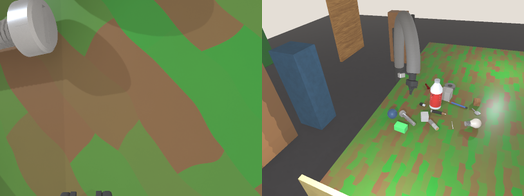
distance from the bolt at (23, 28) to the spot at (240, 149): 14.6 cm
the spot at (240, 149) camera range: 17.6 cm
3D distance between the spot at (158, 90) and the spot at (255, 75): 5.6 cm
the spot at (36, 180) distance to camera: 20.3 cm
